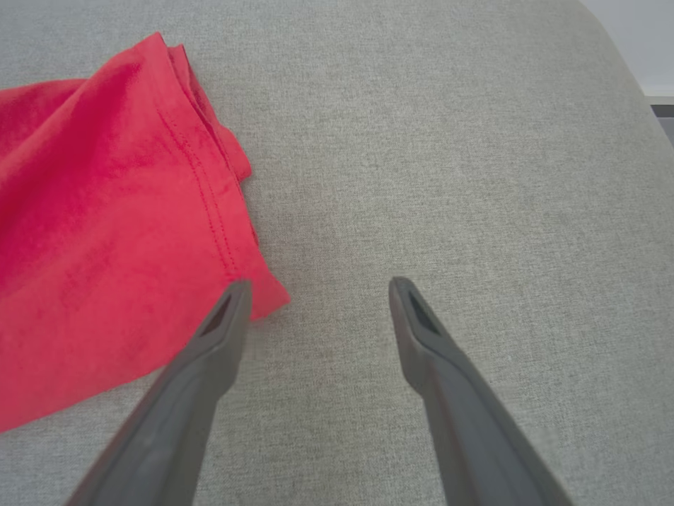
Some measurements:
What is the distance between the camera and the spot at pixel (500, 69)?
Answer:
26.2 centimeters
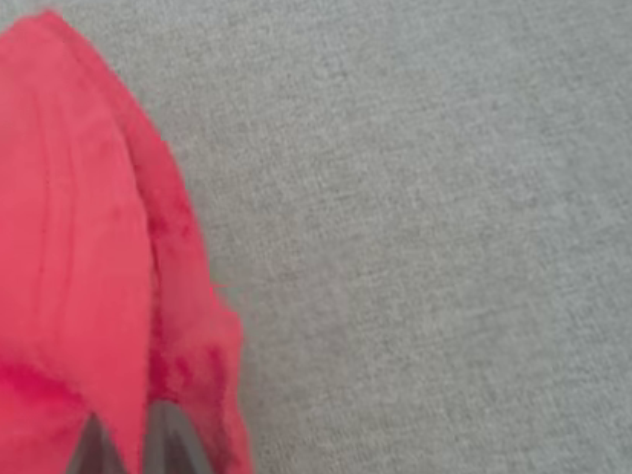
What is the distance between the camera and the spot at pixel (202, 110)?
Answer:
25.7 centimeters
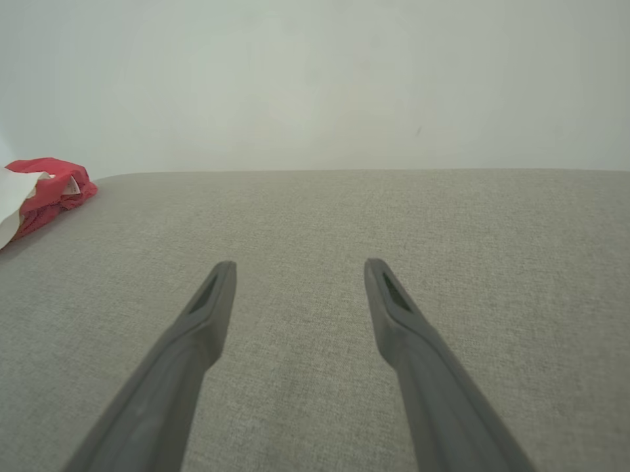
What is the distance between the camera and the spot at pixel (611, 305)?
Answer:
16.4 centimeters
